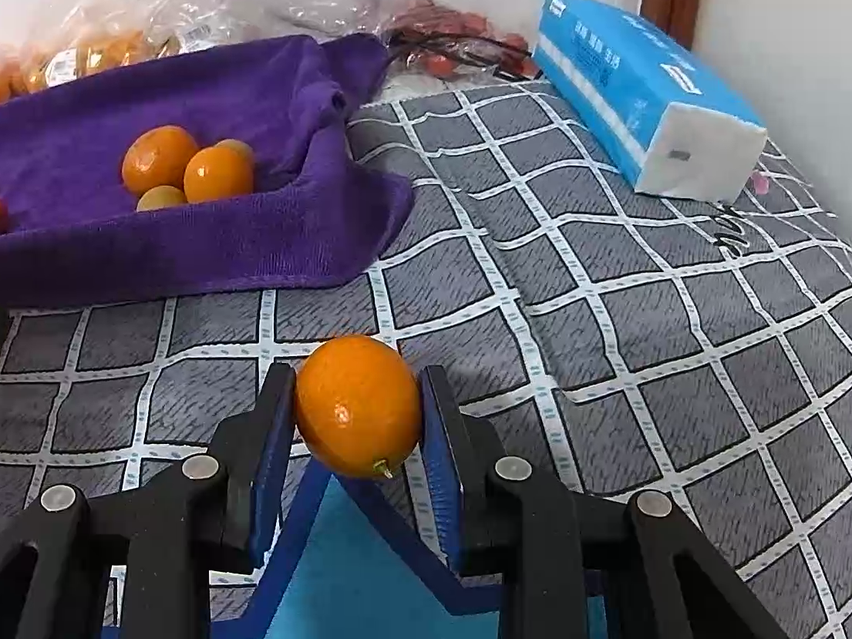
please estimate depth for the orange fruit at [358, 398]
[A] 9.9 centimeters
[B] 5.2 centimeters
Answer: A
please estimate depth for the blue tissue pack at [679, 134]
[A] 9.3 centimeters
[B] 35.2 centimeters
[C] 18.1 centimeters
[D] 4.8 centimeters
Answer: C
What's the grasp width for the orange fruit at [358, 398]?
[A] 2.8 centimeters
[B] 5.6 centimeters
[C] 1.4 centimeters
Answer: A
